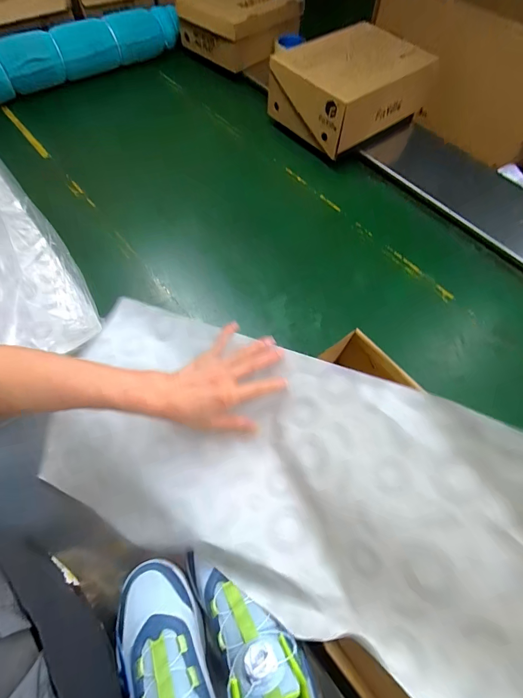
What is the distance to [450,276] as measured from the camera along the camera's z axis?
2.844 feet

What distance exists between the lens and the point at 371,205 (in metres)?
0.909

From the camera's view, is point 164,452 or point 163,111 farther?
point 163,111

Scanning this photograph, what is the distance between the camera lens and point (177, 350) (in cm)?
47.8

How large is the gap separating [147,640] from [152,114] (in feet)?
3.962

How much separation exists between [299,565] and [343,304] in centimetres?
58.0

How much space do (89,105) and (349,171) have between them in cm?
79.3

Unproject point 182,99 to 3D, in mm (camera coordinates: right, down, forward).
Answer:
(-244, -771, 1056)

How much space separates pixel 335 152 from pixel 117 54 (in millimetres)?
781

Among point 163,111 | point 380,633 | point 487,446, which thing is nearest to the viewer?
point 487,446

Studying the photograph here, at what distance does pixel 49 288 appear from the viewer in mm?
596

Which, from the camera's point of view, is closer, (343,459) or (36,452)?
(343,459)

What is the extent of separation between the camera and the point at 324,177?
93.8 centimetres

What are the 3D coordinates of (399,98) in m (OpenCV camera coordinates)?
(0.350, -0.635, 0.868)

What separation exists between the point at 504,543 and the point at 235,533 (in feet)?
0.824

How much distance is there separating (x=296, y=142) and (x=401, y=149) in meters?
0.344

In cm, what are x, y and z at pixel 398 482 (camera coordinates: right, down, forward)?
(13.4, 13.0, 33.3)

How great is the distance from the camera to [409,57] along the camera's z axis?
0.879 meters

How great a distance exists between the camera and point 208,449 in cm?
42.8

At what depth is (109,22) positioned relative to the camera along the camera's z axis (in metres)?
0.985

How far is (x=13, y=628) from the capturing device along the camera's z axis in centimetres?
19.3

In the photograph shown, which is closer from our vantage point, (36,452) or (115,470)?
(115,470)

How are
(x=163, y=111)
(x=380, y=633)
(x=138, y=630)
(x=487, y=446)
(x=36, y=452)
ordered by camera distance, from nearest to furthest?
(x=487, y=446), (x=380, y=633), (x=138, y=630), (x=36, y=452), (x=163, y=111)
